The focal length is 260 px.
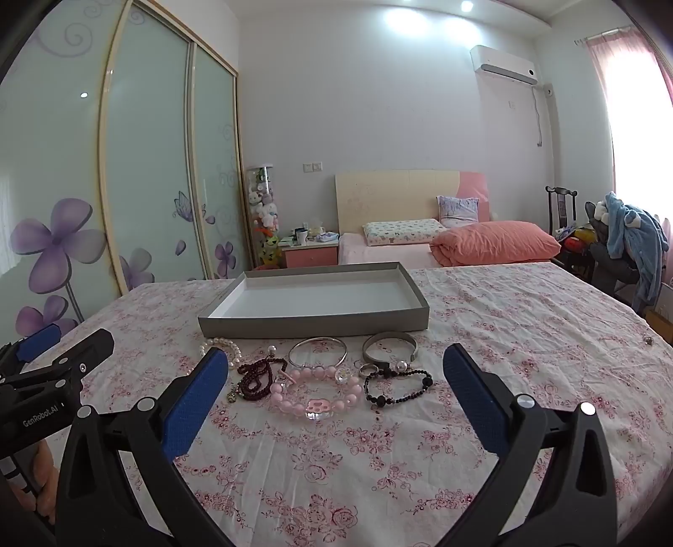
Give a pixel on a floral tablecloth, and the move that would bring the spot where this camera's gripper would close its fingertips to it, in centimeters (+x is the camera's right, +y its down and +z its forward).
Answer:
(484, 320), offset (21.8, 3.3, 20.5)

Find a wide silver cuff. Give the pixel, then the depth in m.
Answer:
(389, 347), 0.309 m

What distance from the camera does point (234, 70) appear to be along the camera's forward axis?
6.051ft

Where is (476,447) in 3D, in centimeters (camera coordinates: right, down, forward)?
(11.5, 14.2, 15.3)

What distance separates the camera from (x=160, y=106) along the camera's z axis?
102.6 centimetres

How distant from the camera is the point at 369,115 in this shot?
6.885ft

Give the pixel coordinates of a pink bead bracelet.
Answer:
[316, 396]

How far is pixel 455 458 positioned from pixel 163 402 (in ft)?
0.661

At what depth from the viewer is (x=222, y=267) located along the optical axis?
6.230 ft

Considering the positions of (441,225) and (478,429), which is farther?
(441,225)

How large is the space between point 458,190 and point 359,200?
0.969m

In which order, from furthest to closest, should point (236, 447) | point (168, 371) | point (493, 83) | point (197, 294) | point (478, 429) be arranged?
point (493, 83), point (197, 294), point (168, 371), point (236, 447), point (478, 429)

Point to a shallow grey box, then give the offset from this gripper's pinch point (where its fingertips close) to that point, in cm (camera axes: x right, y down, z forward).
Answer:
[313, 303], offset (-3.9, 1.6, 31.3)

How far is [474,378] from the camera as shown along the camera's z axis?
75mm

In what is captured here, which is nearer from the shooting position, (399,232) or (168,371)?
(168,371)

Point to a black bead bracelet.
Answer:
(398,387)

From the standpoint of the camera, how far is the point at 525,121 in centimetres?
196.8

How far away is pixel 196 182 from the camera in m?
1.491

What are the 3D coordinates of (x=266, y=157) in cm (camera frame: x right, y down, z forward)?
(-65.7, -110.0, 224.5)

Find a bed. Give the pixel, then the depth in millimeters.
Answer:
(379,253), 1789 millimeters

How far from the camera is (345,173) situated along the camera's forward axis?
223.4 centimetres

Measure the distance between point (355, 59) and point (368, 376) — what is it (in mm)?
2751

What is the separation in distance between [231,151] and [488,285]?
2.352 m
